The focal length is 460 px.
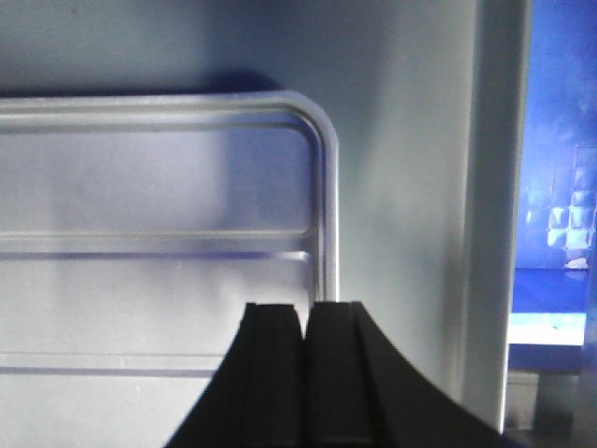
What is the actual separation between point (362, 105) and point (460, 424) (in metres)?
0.106

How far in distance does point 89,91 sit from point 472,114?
0.411 ft

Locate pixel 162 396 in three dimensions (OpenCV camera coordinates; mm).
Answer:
(-47, 66, 162)

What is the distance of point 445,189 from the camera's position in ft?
0.514

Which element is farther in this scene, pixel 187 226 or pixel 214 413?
pixel 187 226

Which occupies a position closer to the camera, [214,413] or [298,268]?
[214,413]

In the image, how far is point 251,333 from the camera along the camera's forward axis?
0.323 ft

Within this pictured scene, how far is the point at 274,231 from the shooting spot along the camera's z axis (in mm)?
148

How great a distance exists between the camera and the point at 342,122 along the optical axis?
151mm

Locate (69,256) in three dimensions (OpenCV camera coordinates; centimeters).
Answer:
(-7.7, 1.6, 15.6)

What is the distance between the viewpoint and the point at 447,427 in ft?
0.217

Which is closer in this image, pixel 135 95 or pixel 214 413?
pixel 214 413

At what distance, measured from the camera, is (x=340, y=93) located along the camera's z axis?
0.149 meters

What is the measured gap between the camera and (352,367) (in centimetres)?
8.8

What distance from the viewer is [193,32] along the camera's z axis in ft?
0.481

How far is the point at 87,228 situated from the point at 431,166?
117 mm

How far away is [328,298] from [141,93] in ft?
0.293

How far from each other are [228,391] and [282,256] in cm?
7.3

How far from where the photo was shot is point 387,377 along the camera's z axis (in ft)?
0.262

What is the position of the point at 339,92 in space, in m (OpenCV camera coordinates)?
(0.013, -0.038, 0.149)

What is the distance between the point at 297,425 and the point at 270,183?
8.6 centimetres
